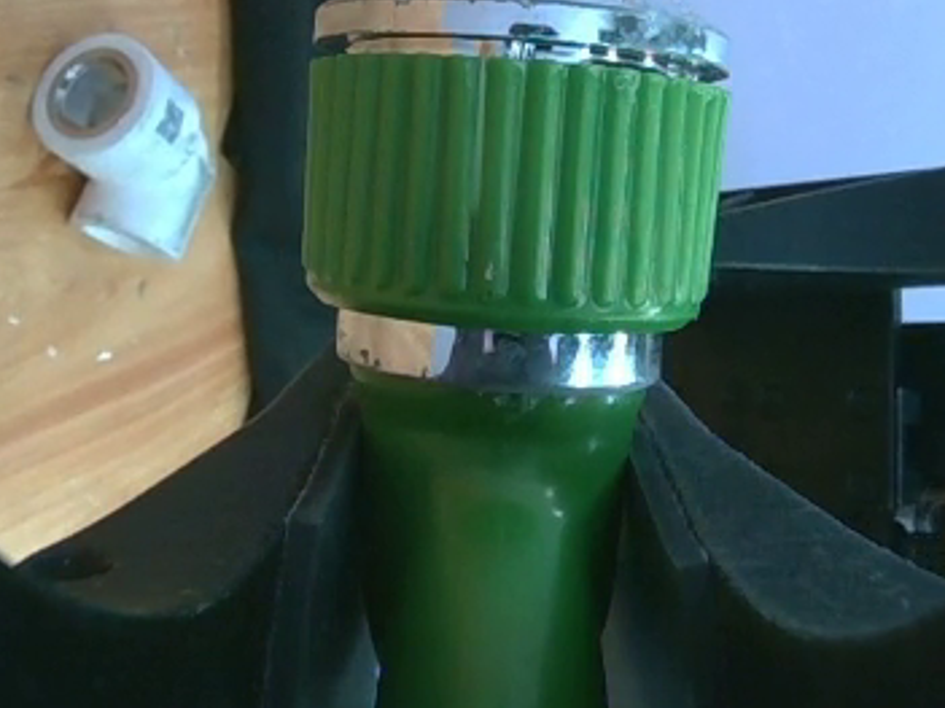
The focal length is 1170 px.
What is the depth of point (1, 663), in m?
0.038
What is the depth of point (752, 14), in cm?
81.6
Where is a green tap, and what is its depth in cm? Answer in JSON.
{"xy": [518, 119], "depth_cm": 9.0}
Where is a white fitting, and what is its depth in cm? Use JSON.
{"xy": [114, 111], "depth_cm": 31.8}
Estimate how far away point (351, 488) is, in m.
0.095
